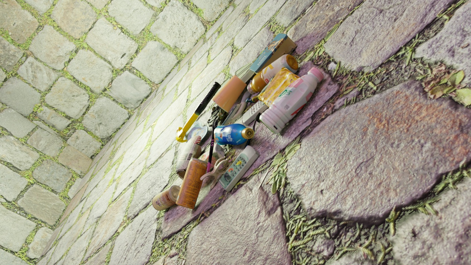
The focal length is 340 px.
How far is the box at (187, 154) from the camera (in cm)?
117.8
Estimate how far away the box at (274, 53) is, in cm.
120.0
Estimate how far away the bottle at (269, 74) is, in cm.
109.0
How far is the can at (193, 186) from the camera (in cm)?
101.6
